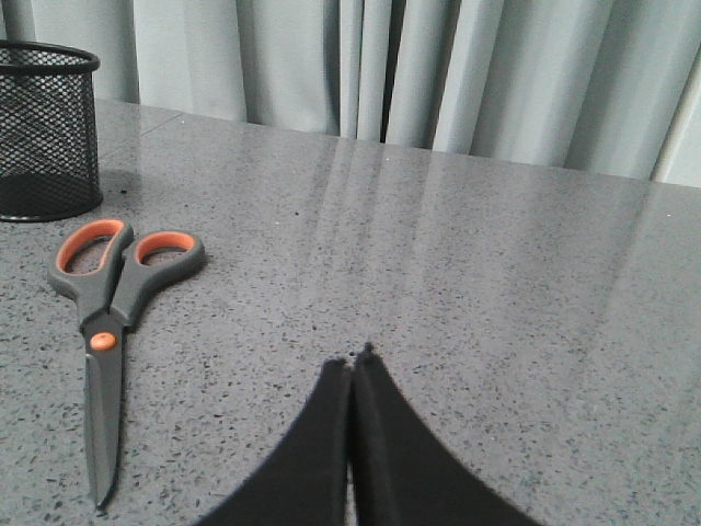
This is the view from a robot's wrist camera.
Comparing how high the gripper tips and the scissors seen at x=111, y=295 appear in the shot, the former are lower.
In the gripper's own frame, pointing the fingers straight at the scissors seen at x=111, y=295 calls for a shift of 11.9 cm left and 4.3 cm down.
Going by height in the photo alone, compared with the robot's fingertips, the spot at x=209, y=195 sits higher.
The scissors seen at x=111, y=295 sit 19.3 cm from the gripper's fingertips.
